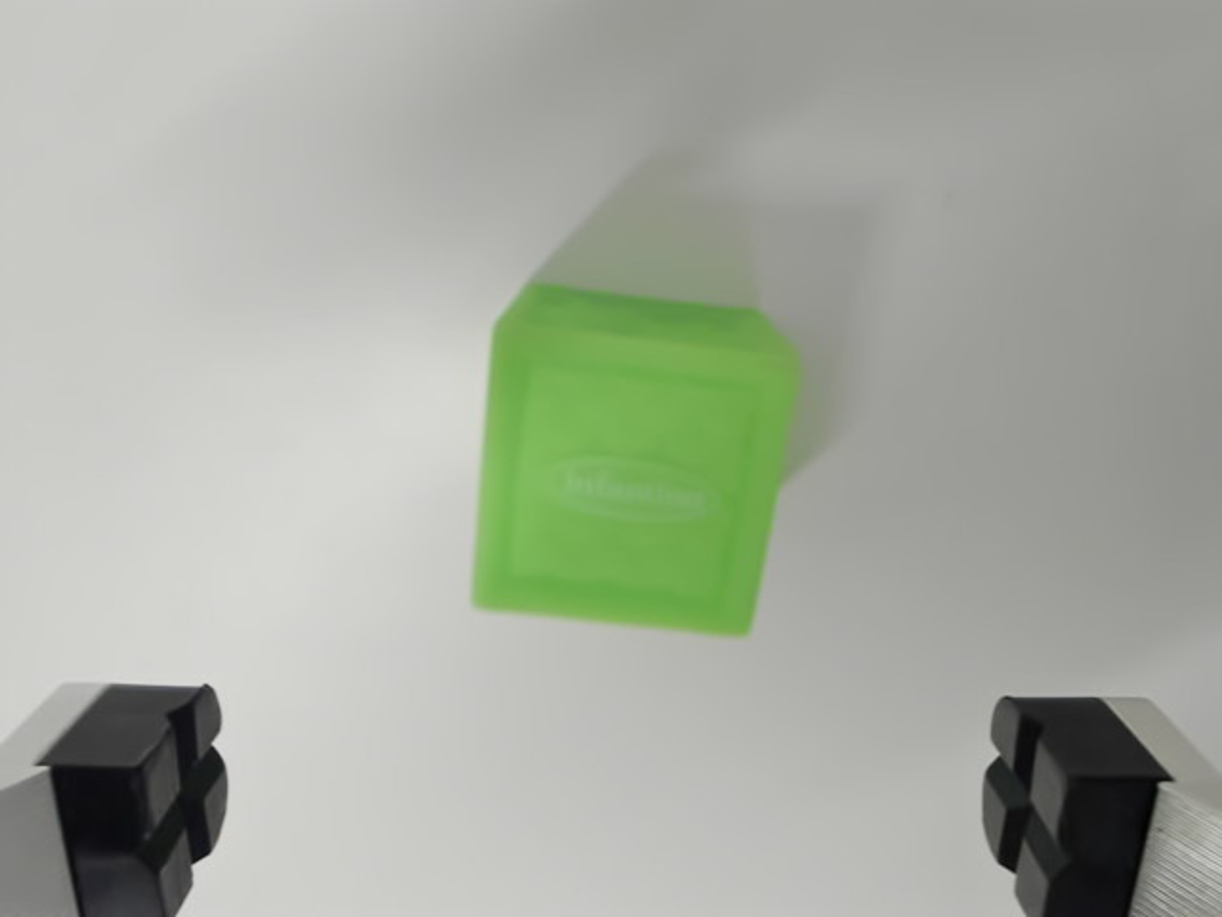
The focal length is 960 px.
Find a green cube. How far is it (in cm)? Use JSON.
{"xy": [638, 428], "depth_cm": 17.1}
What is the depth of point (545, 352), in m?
0.167
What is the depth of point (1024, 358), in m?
0.217
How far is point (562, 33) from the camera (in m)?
0.199
